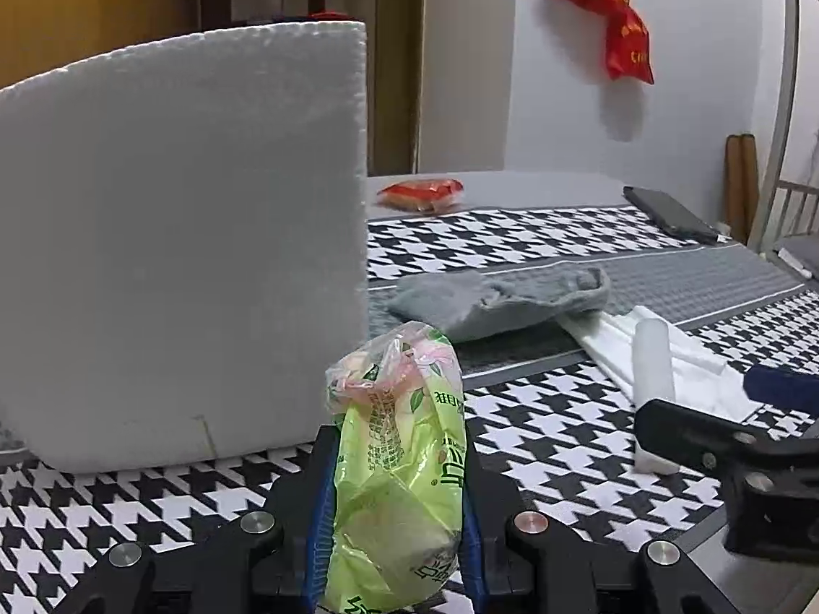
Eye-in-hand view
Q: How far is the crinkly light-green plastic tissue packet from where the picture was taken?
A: Its depth is about 0.096m.
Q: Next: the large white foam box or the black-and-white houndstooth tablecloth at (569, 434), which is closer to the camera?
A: The large white foam box is the nearer one.
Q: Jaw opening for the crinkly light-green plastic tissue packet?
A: Maybe 0.030m.
